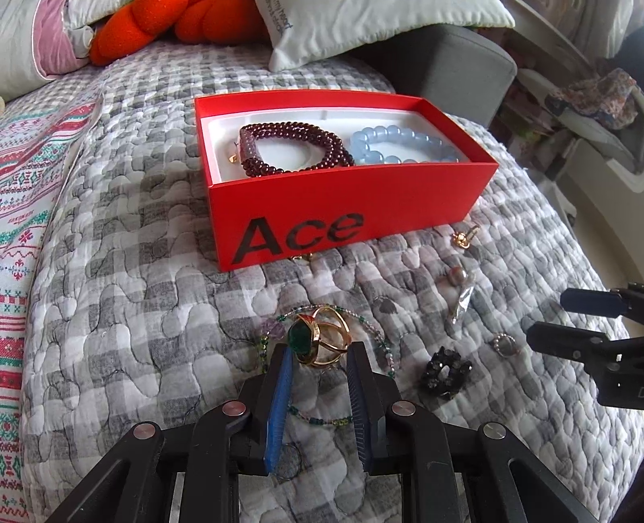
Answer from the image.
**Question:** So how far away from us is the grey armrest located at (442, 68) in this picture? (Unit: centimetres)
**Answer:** 32.9 cm

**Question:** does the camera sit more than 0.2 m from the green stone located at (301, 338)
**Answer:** No

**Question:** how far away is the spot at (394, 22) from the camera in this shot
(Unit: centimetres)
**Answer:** 29.9 cm

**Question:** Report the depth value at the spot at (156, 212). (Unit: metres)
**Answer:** 0.162 m

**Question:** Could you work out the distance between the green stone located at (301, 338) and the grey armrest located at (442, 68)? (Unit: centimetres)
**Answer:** 42.3 cm

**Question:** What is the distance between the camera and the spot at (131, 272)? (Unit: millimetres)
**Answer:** 136 mm

